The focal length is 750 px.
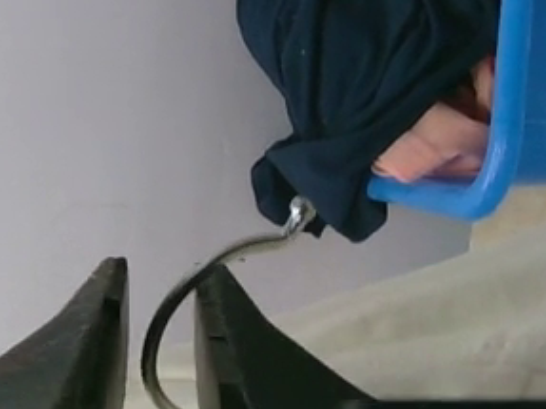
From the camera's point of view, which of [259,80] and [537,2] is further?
[259,80]

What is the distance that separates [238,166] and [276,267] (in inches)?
3.86

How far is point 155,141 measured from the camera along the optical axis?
650 mm

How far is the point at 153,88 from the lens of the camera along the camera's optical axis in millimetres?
642

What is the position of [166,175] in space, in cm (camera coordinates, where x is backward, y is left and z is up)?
(-65.6, 9.6, 2.6)

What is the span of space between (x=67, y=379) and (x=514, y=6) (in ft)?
1.059

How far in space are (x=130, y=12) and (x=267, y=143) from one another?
16.7 centimetres

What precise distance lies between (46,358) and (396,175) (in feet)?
1.304

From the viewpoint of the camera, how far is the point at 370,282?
703 mm

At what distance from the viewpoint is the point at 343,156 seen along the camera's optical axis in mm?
500

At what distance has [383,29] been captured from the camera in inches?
20.01

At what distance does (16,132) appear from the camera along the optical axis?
0.621 meters

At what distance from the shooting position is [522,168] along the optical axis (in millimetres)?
364

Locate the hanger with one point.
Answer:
(149,352)

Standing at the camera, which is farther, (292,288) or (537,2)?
(292,288)

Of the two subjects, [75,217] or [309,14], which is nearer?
[309,14]

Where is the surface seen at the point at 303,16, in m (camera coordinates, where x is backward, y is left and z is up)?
(-0.544, -0.021, 0.137)

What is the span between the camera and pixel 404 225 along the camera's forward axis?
702 mm
